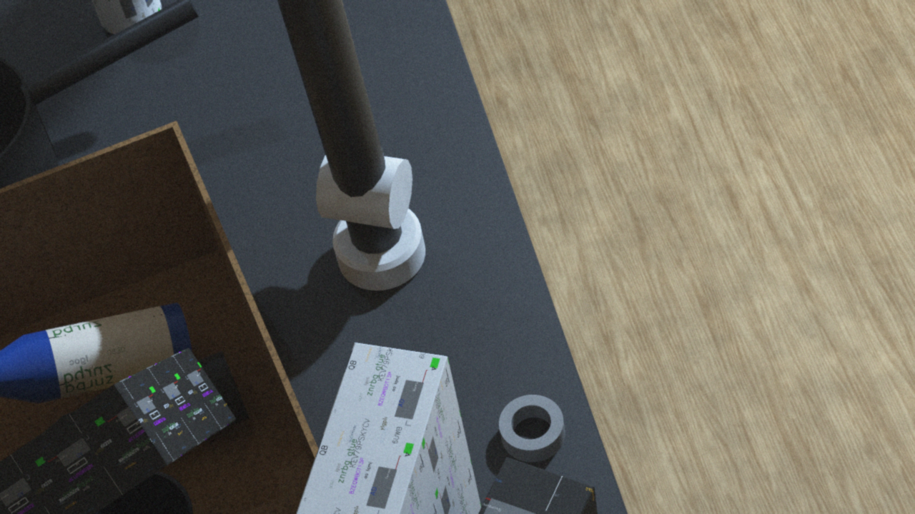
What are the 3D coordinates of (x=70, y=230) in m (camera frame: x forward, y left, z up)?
(1.465, 0.325, 0.022)

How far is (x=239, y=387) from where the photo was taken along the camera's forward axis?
1464 mm

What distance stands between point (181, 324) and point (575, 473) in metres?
0.34

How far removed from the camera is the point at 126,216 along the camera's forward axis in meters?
1.48

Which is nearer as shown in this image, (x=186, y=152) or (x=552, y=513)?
(x=552, y=513)

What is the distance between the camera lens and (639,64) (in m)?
2.47

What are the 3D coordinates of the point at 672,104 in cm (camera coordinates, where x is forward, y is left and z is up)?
(242.0, -29.8, 21.2)

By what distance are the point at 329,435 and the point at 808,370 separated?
3.838 feet

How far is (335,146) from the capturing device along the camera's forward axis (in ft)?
4.51

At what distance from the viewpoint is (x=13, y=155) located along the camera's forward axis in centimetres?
154.4

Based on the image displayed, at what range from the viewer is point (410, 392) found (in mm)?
1096

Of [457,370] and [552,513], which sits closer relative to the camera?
[552,513]

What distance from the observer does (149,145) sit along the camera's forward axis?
1.43 meters

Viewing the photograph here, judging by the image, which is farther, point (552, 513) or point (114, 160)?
point (114, 160)

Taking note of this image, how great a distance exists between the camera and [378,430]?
42.62 inches

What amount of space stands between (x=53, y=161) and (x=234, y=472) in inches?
15.35

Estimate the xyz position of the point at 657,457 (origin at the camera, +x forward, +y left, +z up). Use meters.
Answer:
(2.089, -0.239, -0.241)

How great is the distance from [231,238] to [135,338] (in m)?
0.18

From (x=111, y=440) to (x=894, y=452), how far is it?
3.900ft

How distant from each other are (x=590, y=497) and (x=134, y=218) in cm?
54.2

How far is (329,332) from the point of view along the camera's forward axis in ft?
4.89
